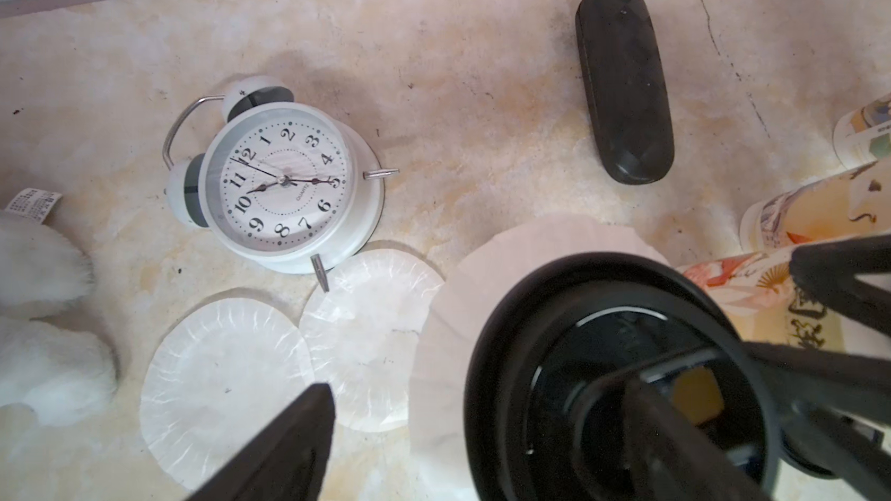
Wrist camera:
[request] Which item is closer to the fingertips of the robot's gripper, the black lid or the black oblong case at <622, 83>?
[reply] the black lid
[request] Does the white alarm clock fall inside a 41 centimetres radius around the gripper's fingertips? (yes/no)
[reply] yes
